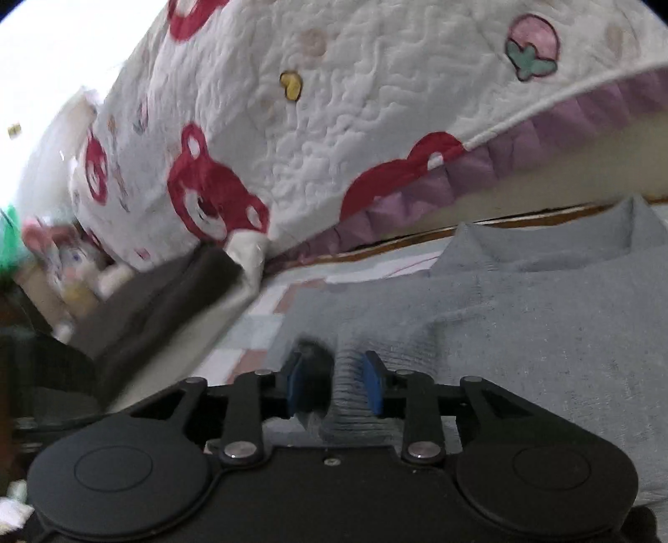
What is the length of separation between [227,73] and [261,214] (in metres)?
0.210

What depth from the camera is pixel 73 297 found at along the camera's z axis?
0.702 meters

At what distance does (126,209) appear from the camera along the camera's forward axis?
51.4 cm

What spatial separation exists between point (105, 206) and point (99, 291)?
14.72 inches

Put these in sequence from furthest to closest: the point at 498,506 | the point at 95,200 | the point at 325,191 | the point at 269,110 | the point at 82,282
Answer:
1. the point at 82,282
2. the point at 95,200
3. the point at 325,191
4. the point at 269,110
5. the point at 498,506

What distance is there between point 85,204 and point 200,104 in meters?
0.513

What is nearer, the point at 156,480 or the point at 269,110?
the point at 156,480

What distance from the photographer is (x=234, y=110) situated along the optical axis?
32.9 centimetres

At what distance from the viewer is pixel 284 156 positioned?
0.360 m

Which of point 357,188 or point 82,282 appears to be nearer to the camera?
point 357,188

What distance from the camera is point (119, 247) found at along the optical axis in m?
0.615

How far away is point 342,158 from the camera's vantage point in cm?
34.0

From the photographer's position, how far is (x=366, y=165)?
334mm

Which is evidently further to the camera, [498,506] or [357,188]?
[357,188]

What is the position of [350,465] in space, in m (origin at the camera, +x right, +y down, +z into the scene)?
(0.003, 0.034, 0.053)

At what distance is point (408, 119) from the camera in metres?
0.286

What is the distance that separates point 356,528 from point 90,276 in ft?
3.465

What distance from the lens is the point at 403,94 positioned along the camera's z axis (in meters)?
0.270

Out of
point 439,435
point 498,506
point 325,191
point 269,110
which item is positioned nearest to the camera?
point 498,506

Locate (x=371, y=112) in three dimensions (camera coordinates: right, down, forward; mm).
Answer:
(41, -190, 294)

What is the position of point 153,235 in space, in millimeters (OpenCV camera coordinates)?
(-363, -106, 543)

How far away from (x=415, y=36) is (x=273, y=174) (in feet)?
0.811

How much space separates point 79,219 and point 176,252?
1.374 ft
